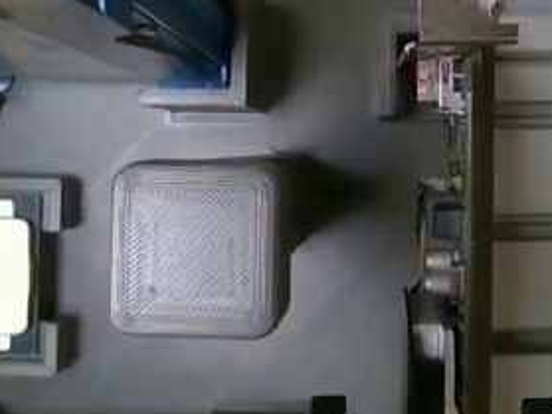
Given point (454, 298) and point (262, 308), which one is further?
point (454, 298)

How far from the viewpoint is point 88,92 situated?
0.909 feet

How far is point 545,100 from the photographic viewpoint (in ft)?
0.86

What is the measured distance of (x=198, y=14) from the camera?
0.21 metres

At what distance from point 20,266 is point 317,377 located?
10.4 cm

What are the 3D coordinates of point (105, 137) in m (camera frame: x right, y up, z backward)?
(-0.058, 0.024, -0.277)

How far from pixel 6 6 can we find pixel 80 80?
12.0 cm

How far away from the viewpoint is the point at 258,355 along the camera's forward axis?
27.5cm

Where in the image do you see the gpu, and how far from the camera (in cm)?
(452, 232), 19.3 cm

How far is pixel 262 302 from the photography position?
0.13 metres

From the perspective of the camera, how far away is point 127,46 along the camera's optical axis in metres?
0.19

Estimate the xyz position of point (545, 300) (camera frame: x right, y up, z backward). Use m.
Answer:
(0.094, -0.033, -0.268)

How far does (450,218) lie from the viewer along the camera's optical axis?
0.19m

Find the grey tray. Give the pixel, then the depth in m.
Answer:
(335, 290), 0.271 m

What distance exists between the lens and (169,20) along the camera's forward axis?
0.597 ft

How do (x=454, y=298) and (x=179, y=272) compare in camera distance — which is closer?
(x=179, y=272)

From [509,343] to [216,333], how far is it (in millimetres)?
167

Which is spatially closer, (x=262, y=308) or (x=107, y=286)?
(x=262, y=308)

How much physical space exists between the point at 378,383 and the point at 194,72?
12.1 cm
